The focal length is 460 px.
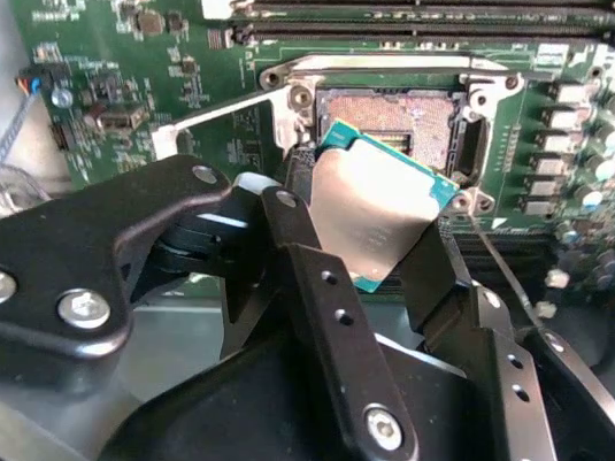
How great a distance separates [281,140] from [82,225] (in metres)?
0.11

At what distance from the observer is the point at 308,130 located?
187 mm

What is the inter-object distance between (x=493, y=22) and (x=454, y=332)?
4.58 inches

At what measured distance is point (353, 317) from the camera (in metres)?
0.08

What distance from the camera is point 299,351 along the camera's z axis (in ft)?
0.25

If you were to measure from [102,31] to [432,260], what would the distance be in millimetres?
149

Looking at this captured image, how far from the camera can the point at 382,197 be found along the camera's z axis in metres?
0.14

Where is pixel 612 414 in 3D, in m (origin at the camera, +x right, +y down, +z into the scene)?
(0.065, 0.039, 0.093)

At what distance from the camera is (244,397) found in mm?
64

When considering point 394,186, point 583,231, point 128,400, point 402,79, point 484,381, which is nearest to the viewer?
point 128,400

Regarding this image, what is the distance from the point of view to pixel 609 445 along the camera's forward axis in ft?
0.29

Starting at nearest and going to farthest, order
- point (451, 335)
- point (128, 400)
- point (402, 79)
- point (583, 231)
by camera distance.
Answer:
1. point (128, 400)
2. point (451, 335)
3. point (402, 79)
4. point (583, 231)

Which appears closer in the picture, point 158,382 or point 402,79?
point 402,79

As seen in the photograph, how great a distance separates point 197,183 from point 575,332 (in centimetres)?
21.3

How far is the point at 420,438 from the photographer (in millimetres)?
71

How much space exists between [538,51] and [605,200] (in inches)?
3.17

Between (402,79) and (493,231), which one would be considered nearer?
(402,79)

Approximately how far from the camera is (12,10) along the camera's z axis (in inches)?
6.87

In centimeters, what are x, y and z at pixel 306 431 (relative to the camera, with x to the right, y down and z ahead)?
(0.0, 2.8, 6.3)

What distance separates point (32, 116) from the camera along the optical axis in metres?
0.21

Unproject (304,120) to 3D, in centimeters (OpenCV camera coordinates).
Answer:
(-0.1, -4.5, 18.6)

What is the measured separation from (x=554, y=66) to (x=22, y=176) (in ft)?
0.80

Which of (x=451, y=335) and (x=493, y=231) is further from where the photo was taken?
(x=493, y=231)
